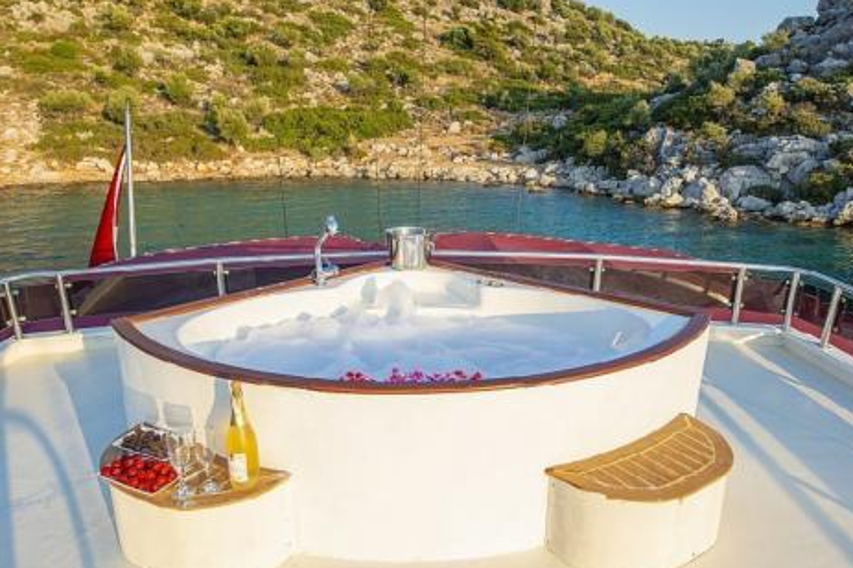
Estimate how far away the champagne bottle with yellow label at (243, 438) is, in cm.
231.1
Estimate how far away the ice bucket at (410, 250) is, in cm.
376.6
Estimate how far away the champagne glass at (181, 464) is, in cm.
234.6
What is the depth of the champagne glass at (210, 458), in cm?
245.4
